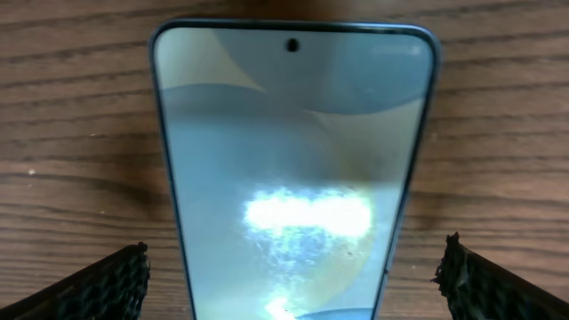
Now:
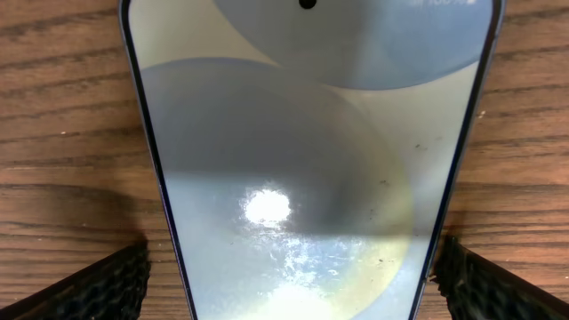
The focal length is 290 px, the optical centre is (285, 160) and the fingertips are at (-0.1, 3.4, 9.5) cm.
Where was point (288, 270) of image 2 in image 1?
[272, 258]
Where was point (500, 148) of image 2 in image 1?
[449, 165]
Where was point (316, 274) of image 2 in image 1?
[295, 262]
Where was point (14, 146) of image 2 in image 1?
[52, 143]
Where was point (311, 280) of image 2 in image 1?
[291, 268]
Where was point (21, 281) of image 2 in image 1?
[43, 258]
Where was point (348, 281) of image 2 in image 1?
[323, 270]
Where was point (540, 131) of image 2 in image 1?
[481, 152]
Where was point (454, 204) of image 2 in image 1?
[413, 209]
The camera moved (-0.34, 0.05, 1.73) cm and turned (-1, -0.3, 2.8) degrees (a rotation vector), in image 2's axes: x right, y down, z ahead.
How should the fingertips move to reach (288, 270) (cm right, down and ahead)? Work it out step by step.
Same point in image 1: (272, 258)
Lens distortion: small
Without the rotation = (272, 258) rotated by (1, 0.3, -2.8) degrees = (278, 253)
Parallax in y = 253 - 270 = -17 px
Pixels from centre = 253 - 160 = 93 px
Depth = (focal length * move down - pixels from centre * move ahead) / parallax = (290 * 0.05 - 93 * 1.73) / (-17) = (14.5 - 160.89) / (-17) = -146.39 / (-17) = 8.6 cm
Right of the camera = (x - centre x) * depth / focal length = (288 - 285) * 8.6 / 290 = 0.1 cm
Down from the camera = (y - centre y) * depth / focal length = (270 - 160) * 8.6 / 290 = 3.3 cm
From the fingertips = (right, down, depth) - fingertips = (0.1, 3.3, 8.6) - (-0.1, 3.4, 9.5) = (0.2, -0.1, -0.9) cm
Between the fingers? yes
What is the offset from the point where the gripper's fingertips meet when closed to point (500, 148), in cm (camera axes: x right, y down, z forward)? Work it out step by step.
Same point in image 1: (449, 165)
Lens distortion: small
Without the rotation = (449, 165) rotated by (1, 0.3, -2.8) degrees = (451, 152)
Parallax in x = 451 - 500 = -49 px
Pixels from centre = 451 - 285 = 166 px
Depth = (focal length * move right - pixels from centre * move ahead) / parallax = (290 * (-0.34) - 166 * 1.73) / (-49) = (-98.6 - 287.18) / (-49) = -385.78 / (-49) = 7.9 cm
Right of the camera = (x - centre x) * depth / focal length = (500 - 285) * 7.9 / 290 = 5.9 cm
Down from the camera = (y - centre y) * depth / focal length = (148 - 160) * 7.9 / 290 = -0.3 cm
From the fingertips = (right, down, depth) - fingertips = (5.9, -0.3, 7.9) - (-0.1, 3.4, 9.5) = (6.0, -3.7, -1.6) cm
Between the fingers? no
